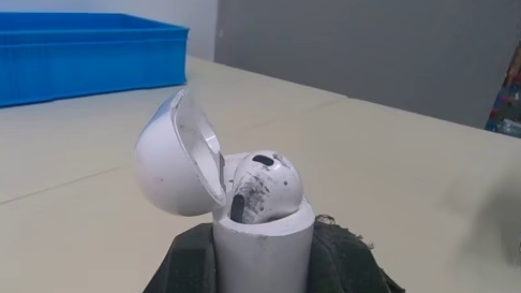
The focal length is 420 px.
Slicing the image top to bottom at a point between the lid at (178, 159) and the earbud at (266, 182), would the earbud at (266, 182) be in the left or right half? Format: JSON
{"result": "right"}

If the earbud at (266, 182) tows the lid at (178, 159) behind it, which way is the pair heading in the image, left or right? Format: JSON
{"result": "right"}

